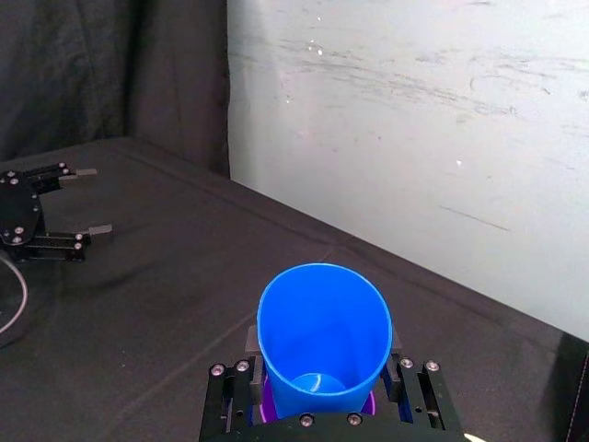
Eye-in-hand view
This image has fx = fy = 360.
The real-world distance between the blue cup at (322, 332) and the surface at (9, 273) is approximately 0.384 metres.
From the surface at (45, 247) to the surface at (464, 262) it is 0.645 metres.
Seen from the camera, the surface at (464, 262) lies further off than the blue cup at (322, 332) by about 0.486 metres.
